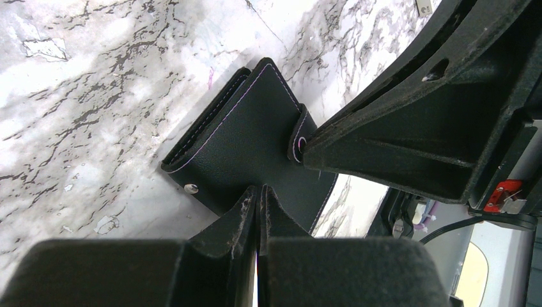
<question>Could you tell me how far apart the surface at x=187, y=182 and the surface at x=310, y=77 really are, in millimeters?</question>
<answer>About 118 mm, straight-line.</answer>
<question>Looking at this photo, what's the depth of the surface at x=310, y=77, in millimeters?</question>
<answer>198 mm.</answer>
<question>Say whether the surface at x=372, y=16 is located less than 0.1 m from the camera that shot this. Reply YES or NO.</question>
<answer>NO</answer>
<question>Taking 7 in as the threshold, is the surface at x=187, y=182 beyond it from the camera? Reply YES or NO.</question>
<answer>NO</answer>
